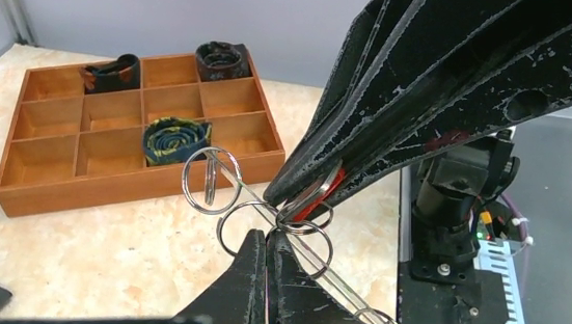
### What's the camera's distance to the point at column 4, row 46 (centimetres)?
I'd say 81.9 cm.

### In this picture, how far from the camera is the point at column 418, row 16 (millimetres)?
Looks like 107 mm.

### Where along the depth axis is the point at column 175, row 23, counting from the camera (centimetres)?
80.4 cm or so.

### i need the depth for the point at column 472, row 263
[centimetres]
The point at column 472, row 263 sits about 50.6 cm away.

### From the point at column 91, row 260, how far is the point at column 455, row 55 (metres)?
Around 0.479 m.

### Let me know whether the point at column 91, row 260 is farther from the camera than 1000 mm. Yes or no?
no

